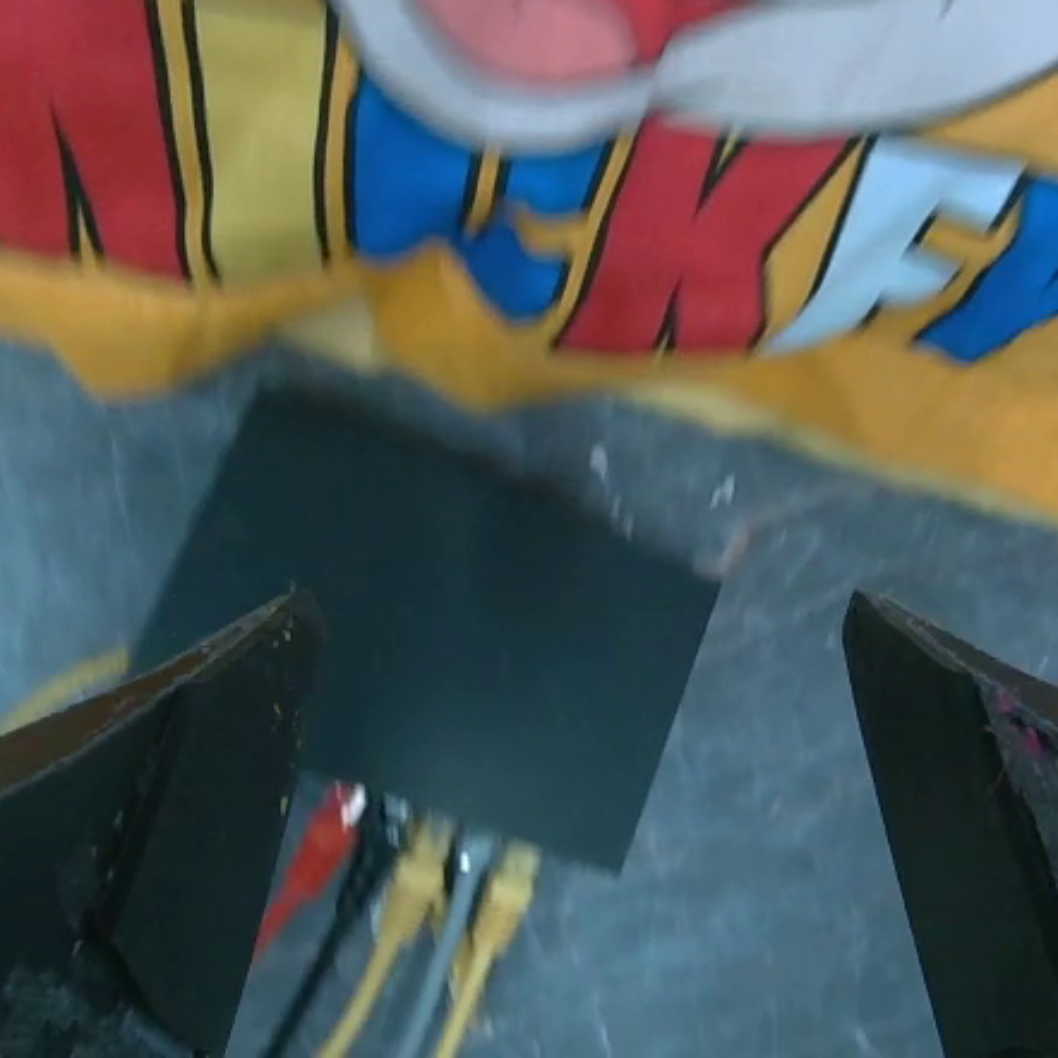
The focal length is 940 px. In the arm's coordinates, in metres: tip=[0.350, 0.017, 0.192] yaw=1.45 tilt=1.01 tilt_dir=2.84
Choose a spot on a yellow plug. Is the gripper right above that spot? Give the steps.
Yellow plug: at (509, 891)
Where the gripper would land: (457, 607)
Offset right in the image ≈ 0.018 m
Offset up in the image ≈ -0.089 m
Image right, in the arm's axes = (cos(yaw), sin(yaw)) = (cos(1.45), sin(1.45)) = (0.121, 0.993)
Image up, in the arm's axes = (-sin(yaw), cos(yaw)) = (-0.993, 0.121)
Move = offset right × image right + offset up × image up = 0.018 × (0.121, 0.993) + (-0.089) × (-0.993, 0.121) = (0.091, 0.007) m
New position = tip + move = (0.350, 0.017) + (0.091, 0.007) = (0.441, 0.024) m
Distance to move = √(0.091² + 0.007²) = 0.091 m
Lined up (within 0.02 m)? 0.091 ≥ 0.02, so no
